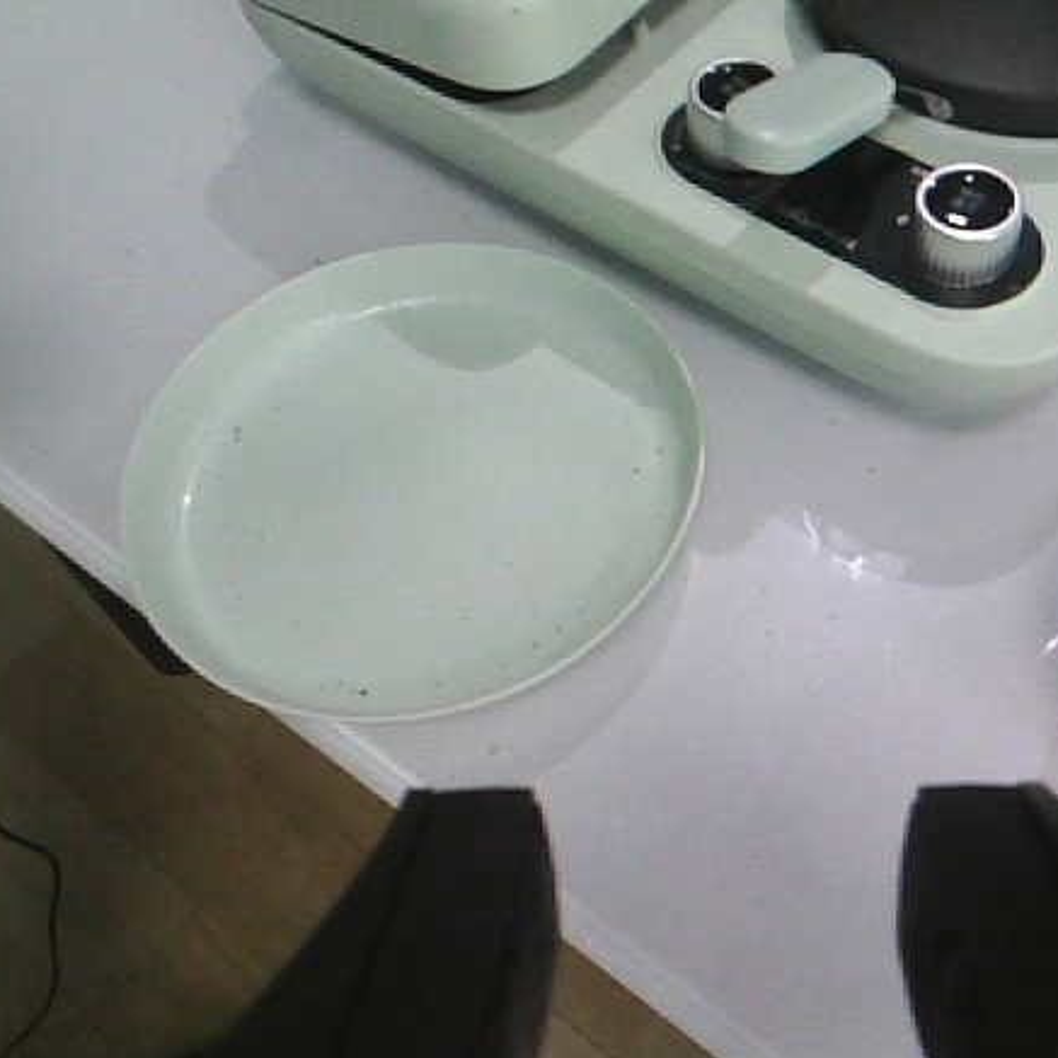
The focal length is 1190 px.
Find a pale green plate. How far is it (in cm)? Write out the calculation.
Pixel: (412, 478)
Endpoints: (124, 481), (698, 481)
Size in the image = 698 - 124 = 574 px
Physical size ≈ 18.4 cm
Depth = focal length · physical size / size in the image = 1190 · 18.4 / 574 = 38.1 cm
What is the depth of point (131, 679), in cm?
125.3
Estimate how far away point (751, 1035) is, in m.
0.316
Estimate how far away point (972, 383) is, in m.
0.359
